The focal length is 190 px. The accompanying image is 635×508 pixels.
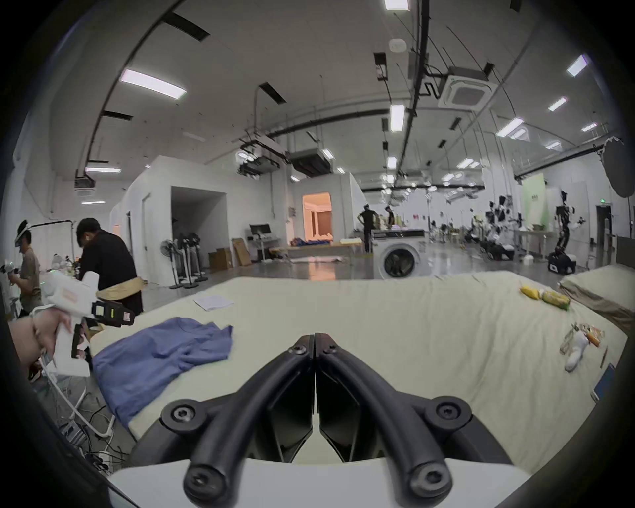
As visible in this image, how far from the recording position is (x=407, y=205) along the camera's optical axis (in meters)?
7.720

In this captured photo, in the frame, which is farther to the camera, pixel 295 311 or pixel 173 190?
pixel 173 190

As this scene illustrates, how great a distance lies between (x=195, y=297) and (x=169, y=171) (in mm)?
4386

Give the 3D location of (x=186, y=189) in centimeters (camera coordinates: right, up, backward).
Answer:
(-349.7, 172.6, -403.5)

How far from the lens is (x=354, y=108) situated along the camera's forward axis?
5233 mm

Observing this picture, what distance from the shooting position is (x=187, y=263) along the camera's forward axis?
11.952 feet

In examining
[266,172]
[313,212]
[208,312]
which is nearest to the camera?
[208,312]

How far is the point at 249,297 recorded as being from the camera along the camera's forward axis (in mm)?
917

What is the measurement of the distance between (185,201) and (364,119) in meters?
7.235

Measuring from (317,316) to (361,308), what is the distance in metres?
0.180

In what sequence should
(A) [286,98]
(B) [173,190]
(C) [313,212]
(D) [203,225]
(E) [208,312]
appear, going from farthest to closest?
(C) [313,212] > (D) [203,225] > (A) [286,98] > (B) [173,190] > (E) [208,312]

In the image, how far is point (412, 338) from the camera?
1.509 ft

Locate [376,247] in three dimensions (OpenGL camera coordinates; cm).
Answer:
(64.4, 7.2, -199.4)

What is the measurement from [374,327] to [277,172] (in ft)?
23.833

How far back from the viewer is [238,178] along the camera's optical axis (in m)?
5.620

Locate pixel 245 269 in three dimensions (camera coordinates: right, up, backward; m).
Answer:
(-2.045, -0.413, -5.081)

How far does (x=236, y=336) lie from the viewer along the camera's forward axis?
0.543 meters

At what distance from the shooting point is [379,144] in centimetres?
790.0

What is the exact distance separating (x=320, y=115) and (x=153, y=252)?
6738 mm

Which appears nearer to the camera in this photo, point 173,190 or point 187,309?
point 187,309

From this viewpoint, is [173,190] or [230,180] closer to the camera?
[173,190]

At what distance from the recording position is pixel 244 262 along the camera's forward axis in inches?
220.89

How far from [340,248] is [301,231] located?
18.611 feet
